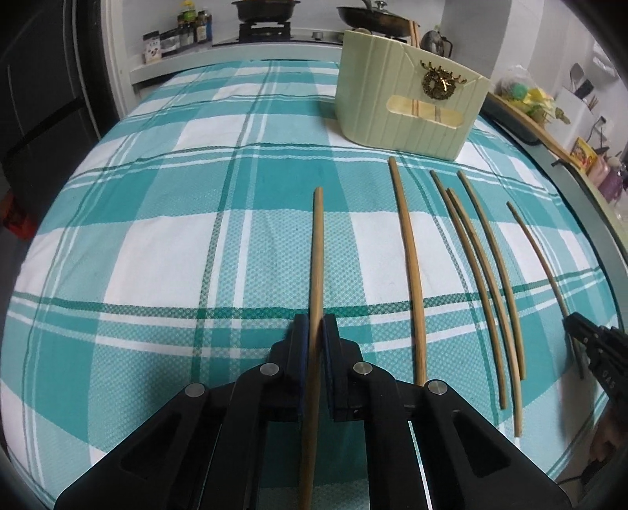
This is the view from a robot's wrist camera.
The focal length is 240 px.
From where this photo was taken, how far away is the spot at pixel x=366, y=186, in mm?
199
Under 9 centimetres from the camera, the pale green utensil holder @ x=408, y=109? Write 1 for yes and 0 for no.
0
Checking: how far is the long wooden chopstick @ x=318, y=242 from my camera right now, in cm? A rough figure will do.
16
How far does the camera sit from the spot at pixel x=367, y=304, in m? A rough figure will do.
0.14
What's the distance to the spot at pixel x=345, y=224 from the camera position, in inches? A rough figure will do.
7
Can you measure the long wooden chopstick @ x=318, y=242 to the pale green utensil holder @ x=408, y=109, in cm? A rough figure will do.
18
